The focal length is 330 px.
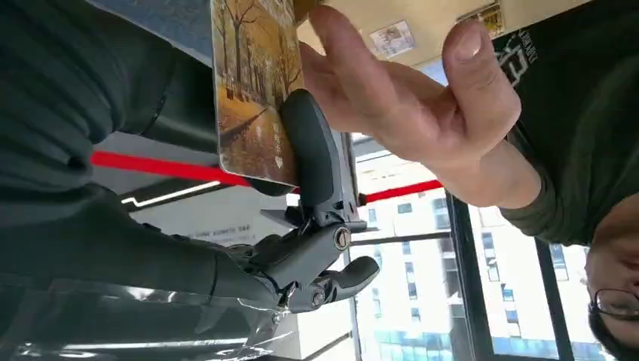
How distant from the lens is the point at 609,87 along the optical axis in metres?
0.55

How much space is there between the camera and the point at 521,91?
0.68 metres

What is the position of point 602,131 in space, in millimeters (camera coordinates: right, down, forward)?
(490, -90, 560)

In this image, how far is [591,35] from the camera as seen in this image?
579 mm

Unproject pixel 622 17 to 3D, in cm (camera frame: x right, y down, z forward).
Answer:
(51.2, -28.0, 54.9)

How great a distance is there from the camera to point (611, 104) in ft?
1.80

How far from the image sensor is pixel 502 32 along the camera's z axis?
525mm

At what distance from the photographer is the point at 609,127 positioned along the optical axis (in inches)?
21.82

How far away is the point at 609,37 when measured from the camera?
55.9cm

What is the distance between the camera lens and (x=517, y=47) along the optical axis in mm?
692

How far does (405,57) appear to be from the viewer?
571 millimetres
